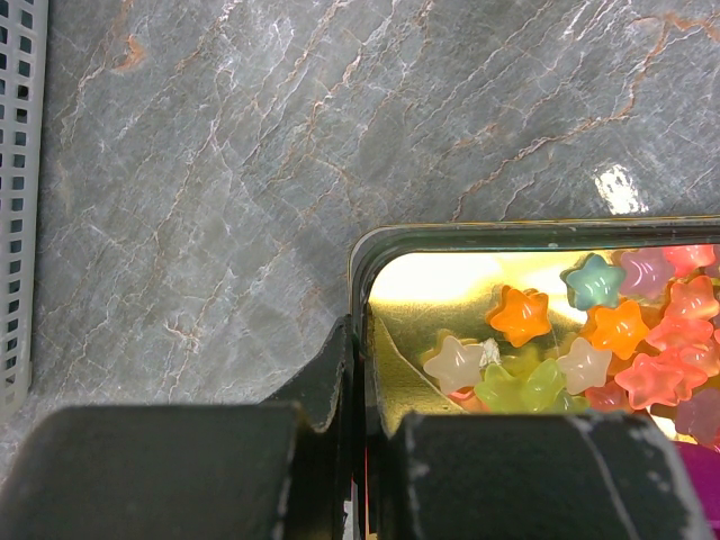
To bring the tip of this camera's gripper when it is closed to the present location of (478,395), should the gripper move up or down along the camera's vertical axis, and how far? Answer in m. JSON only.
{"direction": "down", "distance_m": 0.027}

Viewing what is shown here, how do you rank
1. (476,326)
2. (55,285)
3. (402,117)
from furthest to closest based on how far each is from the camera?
(55,285) → (402,117) → (476,326)

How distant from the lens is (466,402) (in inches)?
6.38

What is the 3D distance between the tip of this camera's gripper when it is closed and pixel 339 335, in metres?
0.027

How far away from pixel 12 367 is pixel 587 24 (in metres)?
0.318

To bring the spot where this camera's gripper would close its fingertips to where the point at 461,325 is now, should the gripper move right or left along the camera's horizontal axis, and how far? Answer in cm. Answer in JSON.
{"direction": "right", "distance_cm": 3.6}

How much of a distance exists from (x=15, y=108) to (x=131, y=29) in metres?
0.064

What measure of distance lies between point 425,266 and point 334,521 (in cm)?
10.5

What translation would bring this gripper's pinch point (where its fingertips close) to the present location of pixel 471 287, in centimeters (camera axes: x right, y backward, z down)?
(4.0, -1.1, -1.3)

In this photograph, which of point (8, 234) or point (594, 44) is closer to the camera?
point (594, 44)

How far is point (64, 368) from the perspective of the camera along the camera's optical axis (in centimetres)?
25.0

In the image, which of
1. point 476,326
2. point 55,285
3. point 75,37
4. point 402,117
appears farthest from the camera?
point 55,285

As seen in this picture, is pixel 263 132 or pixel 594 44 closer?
pixel 594 44

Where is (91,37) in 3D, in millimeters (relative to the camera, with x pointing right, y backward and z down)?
(-135, -214, -115)

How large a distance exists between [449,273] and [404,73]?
91 millimetres

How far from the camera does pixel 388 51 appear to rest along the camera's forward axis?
188 millimetres

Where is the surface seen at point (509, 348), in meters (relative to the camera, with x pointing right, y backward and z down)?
(0.052, -0.161, 0.028)

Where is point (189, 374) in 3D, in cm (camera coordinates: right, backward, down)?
(-9.4, -23.3, 5.4)

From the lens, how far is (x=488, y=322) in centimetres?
16.1

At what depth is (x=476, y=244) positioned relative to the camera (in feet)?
0.507

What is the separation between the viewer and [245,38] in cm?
20.0

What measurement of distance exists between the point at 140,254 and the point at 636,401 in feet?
0.769

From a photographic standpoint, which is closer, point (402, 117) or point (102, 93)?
point (402, 117)

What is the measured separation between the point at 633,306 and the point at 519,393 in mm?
53

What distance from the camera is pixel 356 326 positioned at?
134mm

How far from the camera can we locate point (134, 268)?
9.06 inches

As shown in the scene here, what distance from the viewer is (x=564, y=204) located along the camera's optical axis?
18.4 cm
